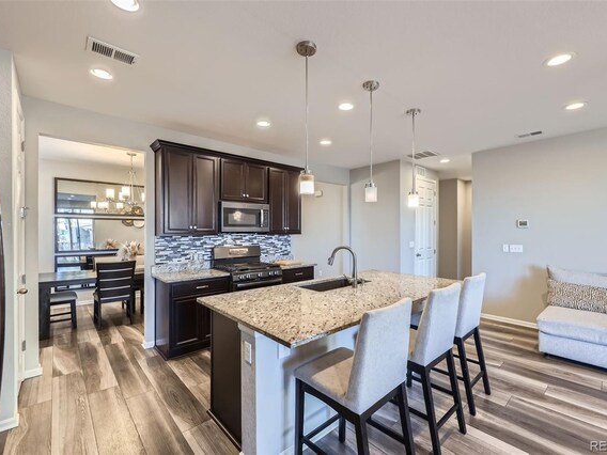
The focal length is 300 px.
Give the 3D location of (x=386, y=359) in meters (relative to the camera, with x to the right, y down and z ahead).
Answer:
(0.43, 0.67, 1.52)

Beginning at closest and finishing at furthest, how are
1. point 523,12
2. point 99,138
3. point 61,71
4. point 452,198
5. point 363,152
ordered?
point 523,12
point 61,71
point 99,138
point 363,152
point 452,198

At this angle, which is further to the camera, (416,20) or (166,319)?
(166,319)

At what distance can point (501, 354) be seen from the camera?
3.28 meters

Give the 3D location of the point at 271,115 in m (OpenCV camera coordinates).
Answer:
(-0.33, -1.21, 3.28)

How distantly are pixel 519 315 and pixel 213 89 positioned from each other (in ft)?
15.8

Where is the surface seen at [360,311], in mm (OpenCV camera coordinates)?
(355, 517, 1844)

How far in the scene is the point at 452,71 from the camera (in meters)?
2.28

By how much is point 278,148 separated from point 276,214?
100 centimetres

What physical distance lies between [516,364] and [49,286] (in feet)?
18.3

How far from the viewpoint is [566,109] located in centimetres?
297

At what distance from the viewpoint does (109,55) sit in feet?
7.20

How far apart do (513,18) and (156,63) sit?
2391 mm

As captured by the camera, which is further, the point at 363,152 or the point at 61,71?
the point at 363,152

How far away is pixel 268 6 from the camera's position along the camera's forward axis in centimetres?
168

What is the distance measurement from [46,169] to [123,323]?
3.28m

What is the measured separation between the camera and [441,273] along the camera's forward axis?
23.7ft

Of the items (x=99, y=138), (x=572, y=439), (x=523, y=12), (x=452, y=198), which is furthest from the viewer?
(x=452, y=198)

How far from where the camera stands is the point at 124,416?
234cm

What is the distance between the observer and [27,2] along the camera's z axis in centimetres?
174

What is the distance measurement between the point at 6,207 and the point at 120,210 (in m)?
4.29

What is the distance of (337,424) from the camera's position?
2.19m
